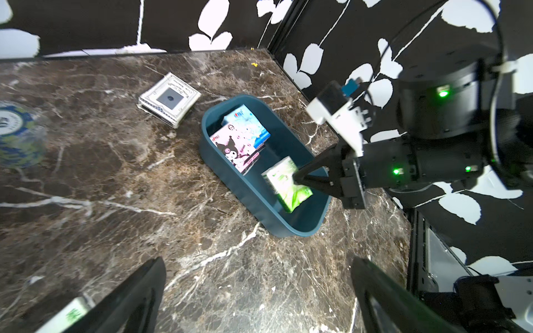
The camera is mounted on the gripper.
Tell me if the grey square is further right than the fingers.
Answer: Nope.
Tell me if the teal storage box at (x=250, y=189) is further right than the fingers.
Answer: Nope.
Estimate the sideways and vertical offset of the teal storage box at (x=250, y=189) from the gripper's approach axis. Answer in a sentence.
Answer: You'd move 1.6 cm left and 6.6 cm down.
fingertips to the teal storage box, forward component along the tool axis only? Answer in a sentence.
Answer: That'd be 16.0 cm.
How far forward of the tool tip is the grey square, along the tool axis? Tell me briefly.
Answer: Approximately 26.9 cm.
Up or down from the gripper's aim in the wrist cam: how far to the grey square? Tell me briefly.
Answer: Roughly 3.3 cm up.
